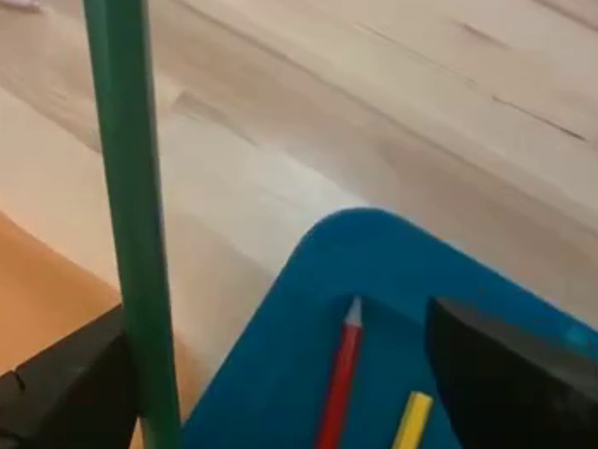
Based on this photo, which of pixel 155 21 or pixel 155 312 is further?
pixel 155 21

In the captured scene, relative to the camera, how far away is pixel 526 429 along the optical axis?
79mm

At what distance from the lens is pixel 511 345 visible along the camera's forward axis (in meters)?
0.085

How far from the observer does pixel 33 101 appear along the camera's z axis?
235mm

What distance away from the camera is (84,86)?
9.30 inches

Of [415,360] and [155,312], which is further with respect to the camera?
[415,360]

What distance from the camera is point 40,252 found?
21.7 centimetres

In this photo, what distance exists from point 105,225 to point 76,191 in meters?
0.021

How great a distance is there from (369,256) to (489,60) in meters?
0.121

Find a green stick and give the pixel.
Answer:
[119,168]

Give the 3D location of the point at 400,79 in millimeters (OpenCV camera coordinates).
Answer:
(40, -59, 234)

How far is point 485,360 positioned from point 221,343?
13.5 centimetres

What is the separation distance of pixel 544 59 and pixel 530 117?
0.027 metres

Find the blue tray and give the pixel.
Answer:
[506,305]

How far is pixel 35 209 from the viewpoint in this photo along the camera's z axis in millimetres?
222

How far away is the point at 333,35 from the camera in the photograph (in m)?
0.240

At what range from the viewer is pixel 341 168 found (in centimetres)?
22.5

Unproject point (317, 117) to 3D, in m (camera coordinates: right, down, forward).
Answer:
(0.007, -0.044, 0.231)
